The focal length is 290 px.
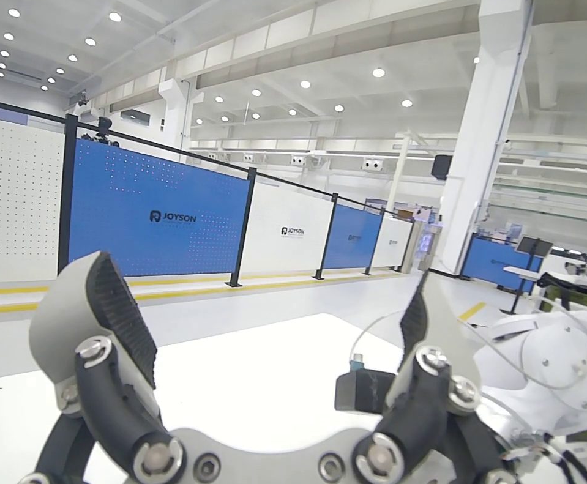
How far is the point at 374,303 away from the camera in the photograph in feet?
11.17

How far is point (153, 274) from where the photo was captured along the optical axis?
89.34 inches

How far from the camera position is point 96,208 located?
1.87 m

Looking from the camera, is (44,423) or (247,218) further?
(247,218)

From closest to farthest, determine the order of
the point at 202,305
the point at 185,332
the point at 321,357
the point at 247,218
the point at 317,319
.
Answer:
the point at 321,357, the point at 317,319, the point at 185,332, the point at 202,305, the point at 247,218

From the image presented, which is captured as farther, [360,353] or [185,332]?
[185,332]

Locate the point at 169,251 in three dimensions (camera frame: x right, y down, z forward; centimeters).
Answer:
(-100.8, 7.3, 232.2)

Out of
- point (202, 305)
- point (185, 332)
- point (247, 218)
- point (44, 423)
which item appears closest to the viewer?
point (44, 423)

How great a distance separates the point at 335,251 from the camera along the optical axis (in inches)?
161.45

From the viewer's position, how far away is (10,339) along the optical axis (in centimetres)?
126.4

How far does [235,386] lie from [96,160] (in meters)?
1.95

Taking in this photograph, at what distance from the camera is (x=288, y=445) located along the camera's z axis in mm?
365

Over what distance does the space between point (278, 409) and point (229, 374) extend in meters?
0.11

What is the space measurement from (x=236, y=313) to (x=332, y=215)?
82.49 inches

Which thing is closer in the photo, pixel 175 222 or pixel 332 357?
pixel 332 357

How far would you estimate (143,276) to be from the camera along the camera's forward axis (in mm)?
2214

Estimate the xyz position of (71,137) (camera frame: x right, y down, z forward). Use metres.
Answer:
(-1.345, -0.636, 1.701)

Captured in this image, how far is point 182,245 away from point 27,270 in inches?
40.85

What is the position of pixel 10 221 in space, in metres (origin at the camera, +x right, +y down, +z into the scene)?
(-1.636, -0.125, 1.548)

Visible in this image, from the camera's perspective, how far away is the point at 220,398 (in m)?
0.43

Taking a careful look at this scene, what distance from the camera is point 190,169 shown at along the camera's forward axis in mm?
2322

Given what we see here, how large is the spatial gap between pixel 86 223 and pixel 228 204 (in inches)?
44.99

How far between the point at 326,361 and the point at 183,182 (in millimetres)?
2060
